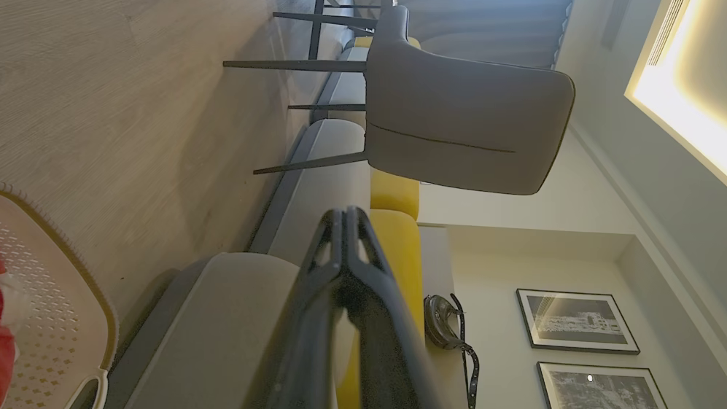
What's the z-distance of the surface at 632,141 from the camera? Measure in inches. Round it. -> ~119 inches
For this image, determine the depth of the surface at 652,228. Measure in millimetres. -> ~2667 millimetres
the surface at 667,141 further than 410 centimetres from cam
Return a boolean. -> false
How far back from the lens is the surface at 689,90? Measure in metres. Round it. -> ~2.46 metres
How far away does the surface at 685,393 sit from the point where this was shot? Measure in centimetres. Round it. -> ~215 centimetres
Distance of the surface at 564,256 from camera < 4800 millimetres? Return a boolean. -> true
